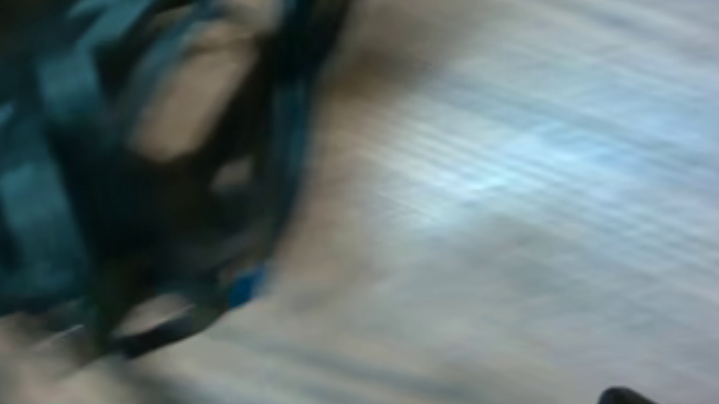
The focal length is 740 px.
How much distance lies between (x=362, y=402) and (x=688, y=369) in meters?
0.096

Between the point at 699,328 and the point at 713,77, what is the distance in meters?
0.074

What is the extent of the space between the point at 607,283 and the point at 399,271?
0.062 metres

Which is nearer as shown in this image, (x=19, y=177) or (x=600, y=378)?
(x=19, y=177)

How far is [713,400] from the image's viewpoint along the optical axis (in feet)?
0.749

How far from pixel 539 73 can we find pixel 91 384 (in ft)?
0.619

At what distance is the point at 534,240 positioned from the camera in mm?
238

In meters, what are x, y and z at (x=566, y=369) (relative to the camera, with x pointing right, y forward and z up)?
(0.061, 0.235, -0.050)

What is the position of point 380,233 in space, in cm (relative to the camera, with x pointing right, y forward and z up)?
(0.6, 24.6, -1.0)

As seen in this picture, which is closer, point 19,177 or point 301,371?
point 19,177

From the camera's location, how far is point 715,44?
233 millimetres

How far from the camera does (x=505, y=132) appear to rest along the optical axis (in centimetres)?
24.2

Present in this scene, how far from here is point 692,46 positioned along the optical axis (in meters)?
0.234

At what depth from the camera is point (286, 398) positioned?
0.814ft

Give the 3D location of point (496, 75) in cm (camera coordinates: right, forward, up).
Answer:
(4.3, 24.3, 4.1)

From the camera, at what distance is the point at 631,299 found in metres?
0.233

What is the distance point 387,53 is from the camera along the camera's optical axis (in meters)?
0.249

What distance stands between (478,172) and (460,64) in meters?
0.036

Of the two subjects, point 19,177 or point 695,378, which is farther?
point 695,378

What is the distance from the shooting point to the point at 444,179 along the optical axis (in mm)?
244
